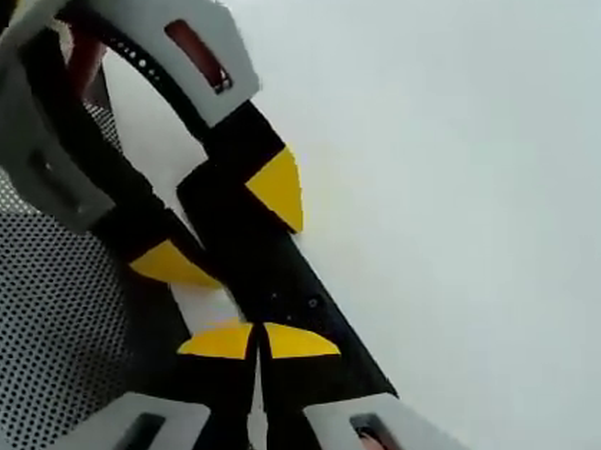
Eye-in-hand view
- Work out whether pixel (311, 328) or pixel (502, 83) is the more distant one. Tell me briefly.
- That would be pixel (502, 83).
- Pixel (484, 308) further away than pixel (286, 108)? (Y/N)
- N
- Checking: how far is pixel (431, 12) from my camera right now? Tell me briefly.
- 6.3 inches or so.
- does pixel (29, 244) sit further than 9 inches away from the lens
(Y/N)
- N
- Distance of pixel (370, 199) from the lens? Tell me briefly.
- 5.7 inches from the camera.
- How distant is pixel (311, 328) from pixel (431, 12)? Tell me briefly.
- 8.5 inches
